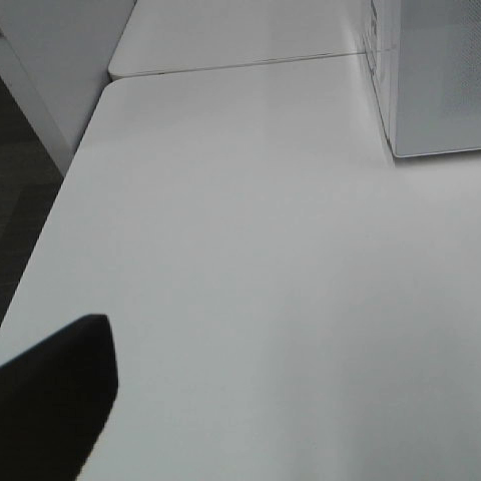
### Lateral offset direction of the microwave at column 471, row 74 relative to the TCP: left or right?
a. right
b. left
a. right

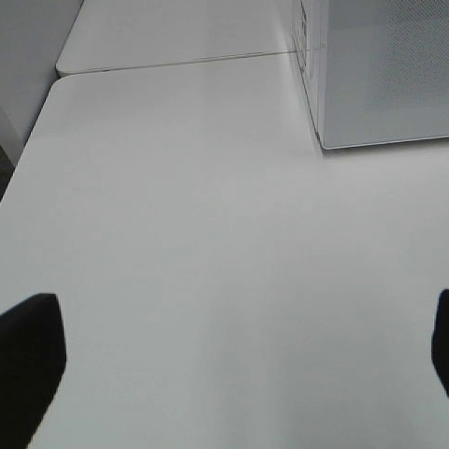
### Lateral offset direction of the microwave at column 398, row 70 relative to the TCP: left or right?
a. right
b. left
a. right

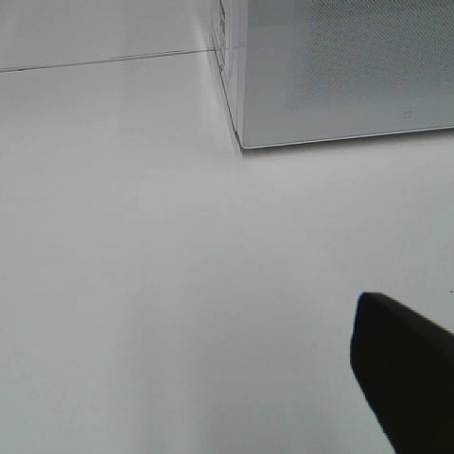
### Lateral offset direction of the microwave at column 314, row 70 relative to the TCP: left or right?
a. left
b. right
b. right

